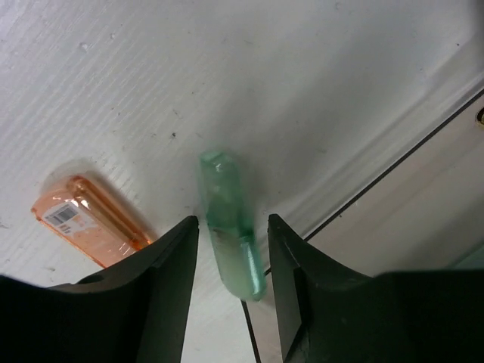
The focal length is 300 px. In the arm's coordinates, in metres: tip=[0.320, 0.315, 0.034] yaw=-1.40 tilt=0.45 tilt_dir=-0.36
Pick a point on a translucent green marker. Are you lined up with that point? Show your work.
Translucent green marker: at (229, 215)
Going straight down, the gripper lands at: (233, 222)
Gap right in the image ≈ -0.002 m
Gap up in the image ≈ 0.004 m
Image right, in the arm's axes = (cos(yaw), sin(yaw)) = (cos(-1.40), sin(-1.40)) = (0.170, -0.985)
Image up, in the arm's axes = (-sin(yaw), cos(yaw)) = (0.985, 0.170)
Move = gap right · image right + gap up · image up = -0.002 · (0.170, -0.985) + 0.004 · (0.985, 0.170) = (0.004, 0.003) m
New position = tip + move = (0.320, 0.315) + (0.004, 0.003) = (0.324, 0.318) m
Length of the move = √(0.004² + 0.003²) = 0.005 m
Lined up (within 0.02 m)? 0.005 < 0.02, so yes
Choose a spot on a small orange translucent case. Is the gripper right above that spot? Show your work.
Small orange translucent case: at (78, 208)
Going straight down, the gripper lands at: (233, 222)
Gap right in the image ≈ -0.065 m
Gap up in the image ≈ 0.021 m
Image right, in the arm's axes = (cos(yaw), sin(yaw)) = (cos(-1.40), sin(-1.40)) = (0.170, -0.985)
Image up, in the arm's axes = (-sin(yaw), cos(yaw)) = (0.985, 0.170)
Move = gap right · image right + gap up · image up = -0.065 · (0.170, -0.985) + 0.021 · (0.985, 0.170) = (0.010, 0.068) m
New position = tip + move = (0.320, 0.315) + (0.010, 0.068) = (0.330, 0.383) m
Length of the move = √(0.010² + 0.068²) = 0.069 m
Lined up (within 0.02 m)? 0.069 ≥ 0.02, so no
